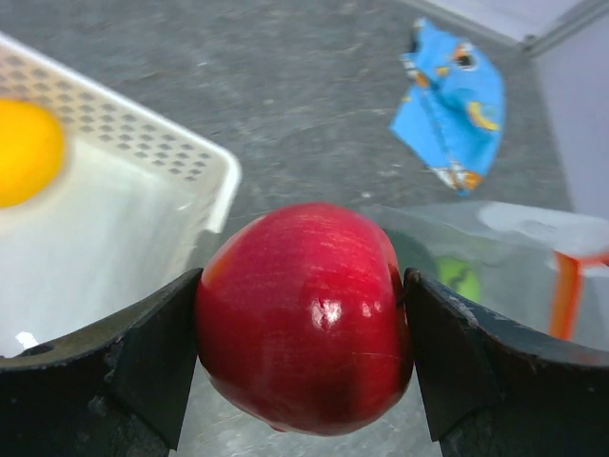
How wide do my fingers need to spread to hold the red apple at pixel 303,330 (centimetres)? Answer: 6.6 cm
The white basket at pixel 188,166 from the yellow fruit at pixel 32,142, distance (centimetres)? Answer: 10.7 cm
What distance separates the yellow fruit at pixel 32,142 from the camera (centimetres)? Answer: 25.7 cm
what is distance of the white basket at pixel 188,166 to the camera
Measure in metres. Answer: 0.310 m
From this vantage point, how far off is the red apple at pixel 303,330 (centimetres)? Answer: 10.4 cm
